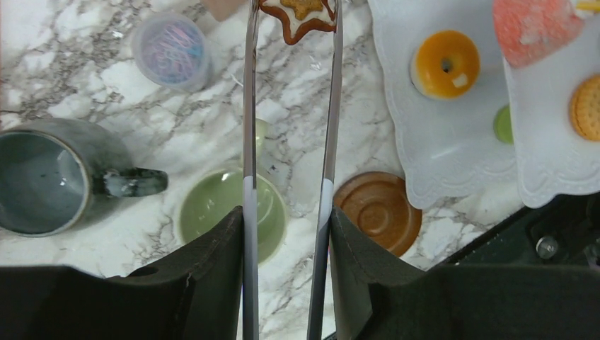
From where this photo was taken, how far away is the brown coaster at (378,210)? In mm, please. ~346 millimeters
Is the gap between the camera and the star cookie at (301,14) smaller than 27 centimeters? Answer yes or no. yes
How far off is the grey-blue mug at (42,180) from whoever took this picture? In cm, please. ~26.8 centimeters
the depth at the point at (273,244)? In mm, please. ~260 millimeters
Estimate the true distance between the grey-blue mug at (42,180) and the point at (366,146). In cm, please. ~31.2 centimeters
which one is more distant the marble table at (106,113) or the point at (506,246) the point at (506,246)
